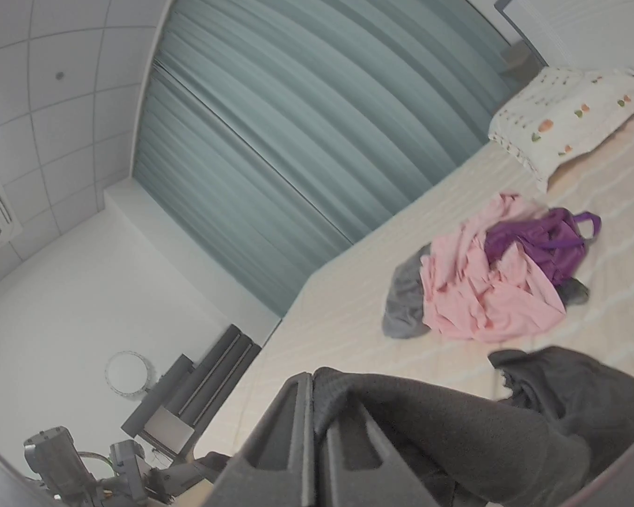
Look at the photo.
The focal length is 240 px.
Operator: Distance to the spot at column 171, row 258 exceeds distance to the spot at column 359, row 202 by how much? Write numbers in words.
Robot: eighty-six centimetres
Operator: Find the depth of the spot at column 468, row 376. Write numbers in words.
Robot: thirty-four centimetres
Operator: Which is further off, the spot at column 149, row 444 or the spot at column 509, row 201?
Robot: the spot at column 149, row 444
